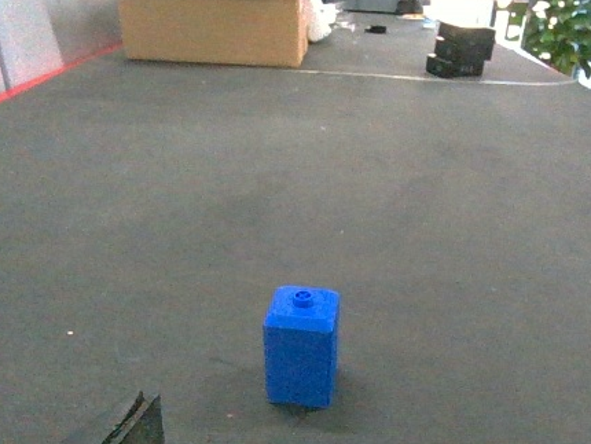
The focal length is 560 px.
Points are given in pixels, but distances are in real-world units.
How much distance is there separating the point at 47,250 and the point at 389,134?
0.610 metres

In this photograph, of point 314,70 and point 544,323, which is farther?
point 314,70

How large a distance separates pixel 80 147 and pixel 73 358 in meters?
0.541

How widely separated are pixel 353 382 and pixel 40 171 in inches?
23.44

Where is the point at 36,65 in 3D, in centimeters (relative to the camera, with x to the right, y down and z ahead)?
(-57.6, -34.7, 132.6)

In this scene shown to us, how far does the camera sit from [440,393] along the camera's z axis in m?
0.387

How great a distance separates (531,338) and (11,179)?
680 mm

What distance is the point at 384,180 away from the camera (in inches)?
30.92

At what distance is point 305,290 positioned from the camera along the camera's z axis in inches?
14.61

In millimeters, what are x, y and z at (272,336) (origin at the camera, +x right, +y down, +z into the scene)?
(-15, 74, 354)

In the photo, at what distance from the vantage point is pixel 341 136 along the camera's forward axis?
967 millimetres

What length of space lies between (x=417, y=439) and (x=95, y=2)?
1.629 m

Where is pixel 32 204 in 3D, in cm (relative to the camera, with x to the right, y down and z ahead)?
(-31.6, -2.0, 70.1)

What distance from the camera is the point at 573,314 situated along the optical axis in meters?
0.479

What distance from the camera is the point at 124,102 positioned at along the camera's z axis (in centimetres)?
115.4

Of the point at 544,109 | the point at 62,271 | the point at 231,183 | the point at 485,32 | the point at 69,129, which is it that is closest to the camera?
the point at 62,271

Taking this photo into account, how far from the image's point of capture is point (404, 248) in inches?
23.55

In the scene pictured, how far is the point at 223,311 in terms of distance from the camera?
487 mm

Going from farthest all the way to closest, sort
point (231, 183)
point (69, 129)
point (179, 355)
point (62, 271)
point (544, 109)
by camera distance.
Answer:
point (544, 109) → point (69, 129) → point (231, 183) → point (62, 271) → point (179, 355)

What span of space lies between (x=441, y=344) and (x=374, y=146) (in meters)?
0.534

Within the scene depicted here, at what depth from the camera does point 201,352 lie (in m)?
0.434

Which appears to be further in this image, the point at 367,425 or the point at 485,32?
the point at 485,32

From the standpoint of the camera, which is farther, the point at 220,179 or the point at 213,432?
the point at 220,179
